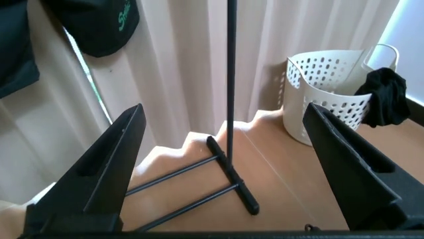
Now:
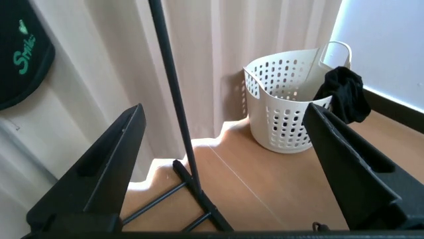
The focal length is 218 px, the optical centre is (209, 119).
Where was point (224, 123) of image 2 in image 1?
[258, 111]
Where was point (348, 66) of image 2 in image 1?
[393, 69]
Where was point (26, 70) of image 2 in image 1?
[122, 28]
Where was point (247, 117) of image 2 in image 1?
[281, 108]
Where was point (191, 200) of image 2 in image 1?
[220, 172]
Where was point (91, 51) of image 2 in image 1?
[163, 23]
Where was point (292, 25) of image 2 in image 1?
[340, 25]
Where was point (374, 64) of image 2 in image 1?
[422, 74]
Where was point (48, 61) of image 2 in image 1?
[134, 24]
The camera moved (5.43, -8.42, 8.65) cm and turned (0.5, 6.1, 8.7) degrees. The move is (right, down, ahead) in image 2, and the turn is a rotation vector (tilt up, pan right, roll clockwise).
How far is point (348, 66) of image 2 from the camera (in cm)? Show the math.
Match in image 1: (393, 69)
Lens distortion: small
Corrected for the turn = (393, 69) rotated by (-0.5, -6.1, -8.7) degrees = (348, 51)
Parallax in y = 51 - 66 = -15 px
Pixels from centre = 51 - 119 = -68 px
Depth = (focal length * move down - pixels from centre * move ahead) / parallax = (218 * (-8.42) - (-68) * 8.65) / (-15) = (-1835.56 - (-588.2)) / (-15) = -1247.36 / (-15) = 83.2 cm
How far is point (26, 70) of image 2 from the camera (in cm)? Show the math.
Match in image 1: (122, 28)
Lens distortion: small
Corrected for the turn = (122, 28) rotated by (-0.5, -6.1, -8.7) degrees = (81, 42)
Parallax in x = 81 - 26 = 55 px
Pixels from centre = 81 - 209 = -128 px
Depth = (focal length * move right - pixels from centre * move ahead) / parallax = (218 * 5.43 - (-128) * 8.65) / 55 = (1183.74 - (-1107.2)) / 55 = 2290.94 / 55 = 41.7 cm
